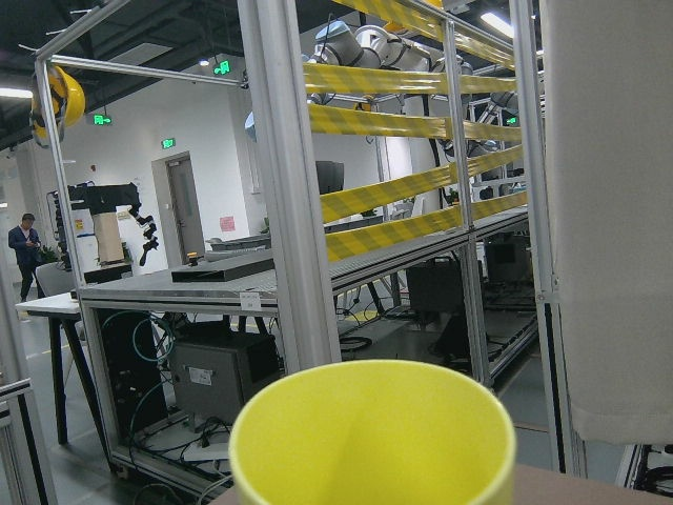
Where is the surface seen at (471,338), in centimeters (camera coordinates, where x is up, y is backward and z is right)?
(-37.7, -220.1, 60.8)

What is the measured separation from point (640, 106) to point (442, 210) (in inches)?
50.00

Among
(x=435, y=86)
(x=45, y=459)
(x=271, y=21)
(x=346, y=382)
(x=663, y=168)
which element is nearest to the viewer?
(x=346, y=382)

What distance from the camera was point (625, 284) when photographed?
0.775 meters

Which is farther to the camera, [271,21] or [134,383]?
[134,383]

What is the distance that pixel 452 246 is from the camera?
2007 millimetres

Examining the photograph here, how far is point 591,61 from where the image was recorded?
0.757 m

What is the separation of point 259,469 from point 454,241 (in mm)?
1935

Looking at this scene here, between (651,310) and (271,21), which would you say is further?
(651,310)

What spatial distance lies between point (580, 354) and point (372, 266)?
799 millimetres

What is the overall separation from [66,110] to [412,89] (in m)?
1.387

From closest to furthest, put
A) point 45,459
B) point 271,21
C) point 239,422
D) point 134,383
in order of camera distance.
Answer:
1. point 239,422
2. point 271,21
3. point 45,459
4. point 134,383

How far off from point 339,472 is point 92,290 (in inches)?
78.79

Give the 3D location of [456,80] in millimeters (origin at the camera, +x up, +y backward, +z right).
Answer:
(729, -2045, 504)

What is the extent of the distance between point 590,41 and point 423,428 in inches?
31.61

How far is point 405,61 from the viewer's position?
2.002 m

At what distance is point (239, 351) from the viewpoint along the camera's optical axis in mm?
1852

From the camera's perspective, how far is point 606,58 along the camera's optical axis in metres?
0.749

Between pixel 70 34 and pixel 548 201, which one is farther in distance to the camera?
pixel 70 34

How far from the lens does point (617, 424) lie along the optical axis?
2.606 feet

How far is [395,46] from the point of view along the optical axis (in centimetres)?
191.8

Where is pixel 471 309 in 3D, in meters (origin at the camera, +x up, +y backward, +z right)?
(-0.247, -2.180, 0.603)

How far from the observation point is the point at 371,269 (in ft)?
5.046
